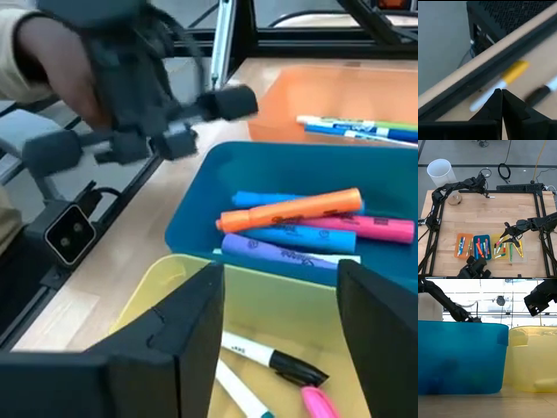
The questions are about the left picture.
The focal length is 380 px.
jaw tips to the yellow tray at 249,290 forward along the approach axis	115 mm
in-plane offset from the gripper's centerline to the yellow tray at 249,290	5 mm left, then 80 mm down
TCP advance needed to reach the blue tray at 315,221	193 mm
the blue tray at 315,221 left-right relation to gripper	right
